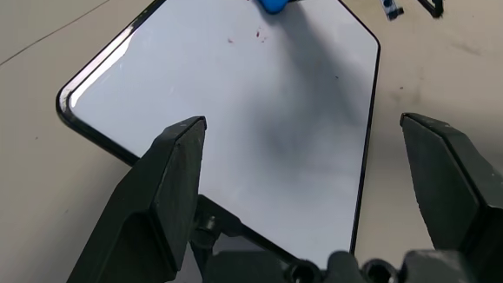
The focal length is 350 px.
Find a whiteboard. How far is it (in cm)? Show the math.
Pixel: (281, 85)
Endpoints: (151, 5), (356, 217)
Apparent size = √((356 − 151)² + (217 − 5)²) = 295 px
Physical size ≈ 20.0 cm
Depth = focal length × physical size / apparent size = 350 × 20.0 / 295 = 23.7 cm
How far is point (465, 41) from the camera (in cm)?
40.3
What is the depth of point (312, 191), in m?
0.234
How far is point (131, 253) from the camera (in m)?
0.074
